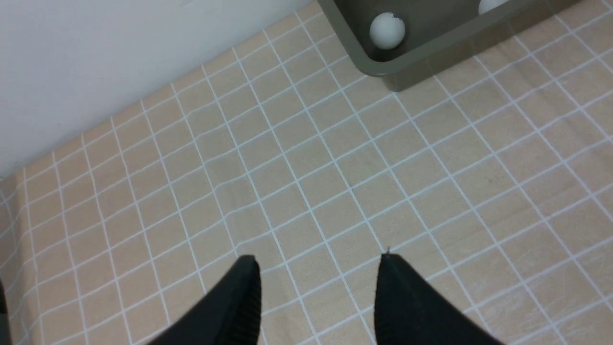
**Question:** Depth estimate for the surface at <21, 50>, please. Answer in cm. Round it.
**Answer:** About 48cm.

**Question:** Relative to the camera, is the surface at <182, 190> farther off than the surface at <583, 188>? (yes/no)
**Answer:** Yes.

**Question:** What's the distance to the surface at <392, 130> from the camera position? Answer in cm. Round it.
**Answer:** About 48cm.

**Question:** How far away from the viewer does the surface at <516, 131> sit? Answer in cm. Round it.
**Answer:** About 44cm.

**Question:** Tell me how far it is between the surface at <21, 50> and the surface at <392, 130>. Answer in cm. Round it.
**Answer:** About 42cm.

**Question:** How far is the surface at <583, 188> located from the surface at <347, 218>? Answer in cm. Round it.
**Answer:** About 22cm.

**Question:** The surface at <391, 66> is how far from the camera? Answer in cm. Round it.
**Answer:** About 40cm.

